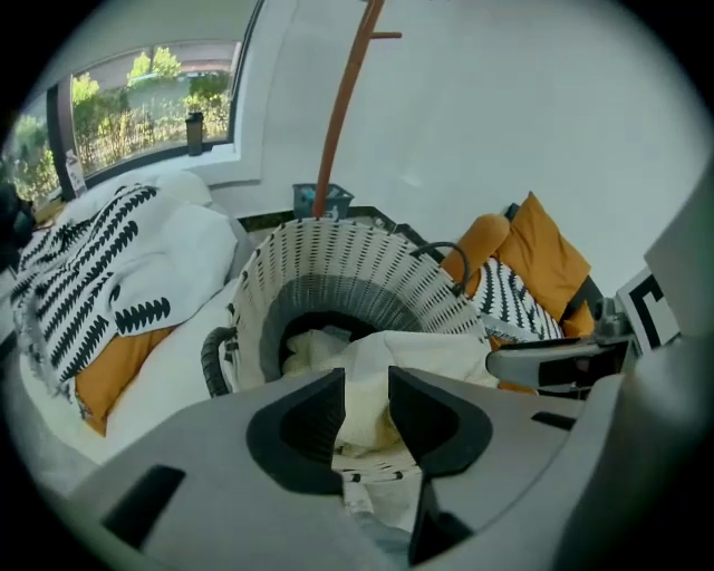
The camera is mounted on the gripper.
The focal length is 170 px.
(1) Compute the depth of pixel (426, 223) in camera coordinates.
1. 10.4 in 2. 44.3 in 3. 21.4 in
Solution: 2.
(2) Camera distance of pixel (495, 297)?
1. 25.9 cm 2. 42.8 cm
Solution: 2.
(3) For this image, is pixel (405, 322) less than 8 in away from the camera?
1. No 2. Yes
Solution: 1.
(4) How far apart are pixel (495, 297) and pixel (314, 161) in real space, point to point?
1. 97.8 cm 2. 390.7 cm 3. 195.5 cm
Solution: 1.
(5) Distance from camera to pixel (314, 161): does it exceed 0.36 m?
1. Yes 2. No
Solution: 1.
